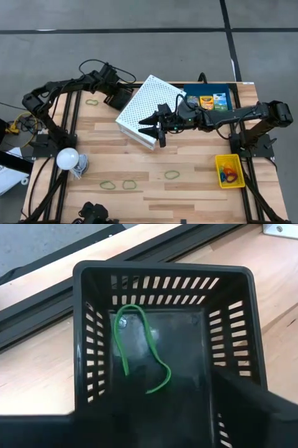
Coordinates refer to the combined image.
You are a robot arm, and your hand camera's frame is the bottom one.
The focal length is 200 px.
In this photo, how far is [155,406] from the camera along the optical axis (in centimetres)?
16.0

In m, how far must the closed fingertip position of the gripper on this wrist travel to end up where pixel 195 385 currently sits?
0.066

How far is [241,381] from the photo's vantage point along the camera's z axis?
0.269ft

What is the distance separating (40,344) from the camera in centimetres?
15.8

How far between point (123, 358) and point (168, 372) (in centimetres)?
3.8

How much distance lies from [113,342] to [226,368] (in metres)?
0.091

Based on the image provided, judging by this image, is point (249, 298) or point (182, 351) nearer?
point (249, 298)

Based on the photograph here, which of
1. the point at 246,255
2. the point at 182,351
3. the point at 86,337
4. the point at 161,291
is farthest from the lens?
the point at 246,255

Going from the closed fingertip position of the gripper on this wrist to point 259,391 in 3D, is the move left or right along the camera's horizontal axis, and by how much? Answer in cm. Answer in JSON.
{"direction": "right", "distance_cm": 2.3}

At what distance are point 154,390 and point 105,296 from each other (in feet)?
0.265

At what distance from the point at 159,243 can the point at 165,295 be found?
0.142ft

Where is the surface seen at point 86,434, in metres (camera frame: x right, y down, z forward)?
(-0.012, 0.019, 0.038)

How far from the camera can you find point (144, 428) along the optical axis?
0.512 feet

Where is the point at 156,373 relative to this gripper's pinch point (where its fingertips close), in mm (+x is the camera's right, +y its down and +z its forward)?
(-11, 10, 55)

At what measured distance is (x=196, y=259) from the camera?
0.185m

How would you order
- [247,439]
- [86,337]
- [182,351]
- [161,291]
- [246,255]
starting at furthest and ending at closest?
1. [246,255]
2. [182,351]
3. [161,291]
4. [86,337]
5. [247,439]

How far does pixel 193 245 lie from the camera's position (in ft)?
0.551

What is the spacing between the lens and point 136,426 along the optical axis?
0.079 m

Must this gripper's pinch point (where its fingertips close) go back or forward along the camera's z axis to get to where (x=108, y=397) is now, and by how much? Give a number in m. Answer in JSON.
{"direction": "back", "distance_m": 0.038}

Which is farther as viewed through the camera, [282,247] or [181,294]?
[282,247]

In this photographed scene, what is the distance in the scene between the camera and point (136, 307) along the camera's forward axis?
162mm

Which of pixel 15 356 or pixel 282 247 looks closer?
pixel 15 356

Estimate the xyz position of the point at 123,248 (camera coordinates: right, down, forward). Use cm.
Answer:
(-2.1, -7.5, 17.6)

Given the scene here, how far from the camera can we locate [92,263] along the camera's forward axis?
0.116 metres

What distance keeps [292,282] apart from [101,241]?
7.61 inches

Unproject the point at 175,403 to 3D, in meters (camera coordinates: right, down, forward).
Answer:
(0.022, 0.055, 0.162)

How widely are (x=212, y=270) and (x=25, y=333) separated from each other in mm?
133
